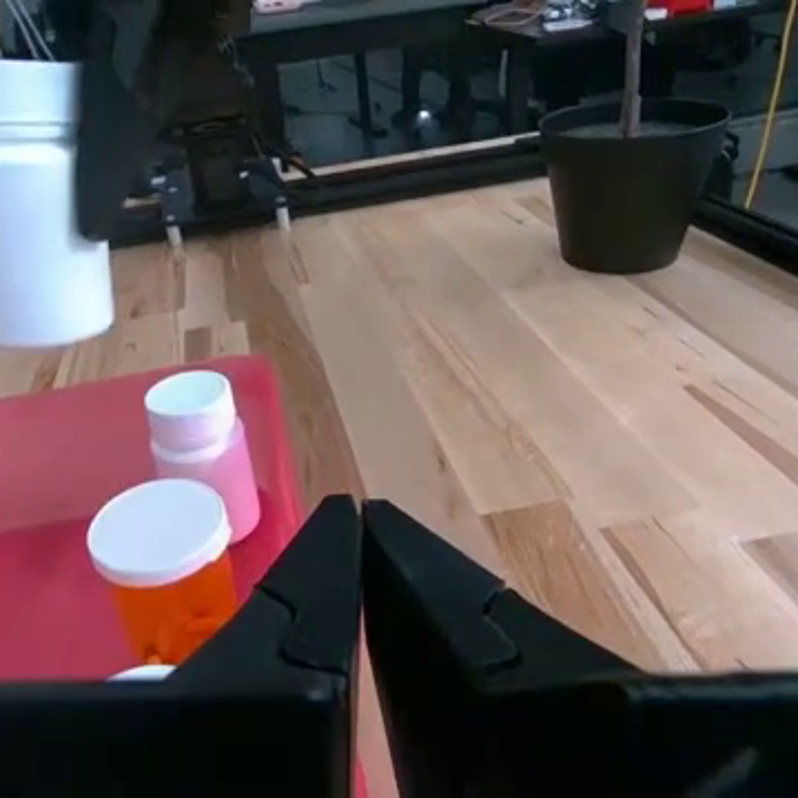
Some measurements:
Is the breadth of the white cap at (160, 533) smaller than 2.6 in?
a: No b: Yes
b

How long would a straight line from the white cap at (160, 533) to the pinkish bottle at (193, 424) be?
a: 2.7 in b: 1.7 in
a

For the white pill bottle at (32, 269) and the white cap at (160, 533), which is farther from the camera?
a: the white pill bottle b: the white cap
b

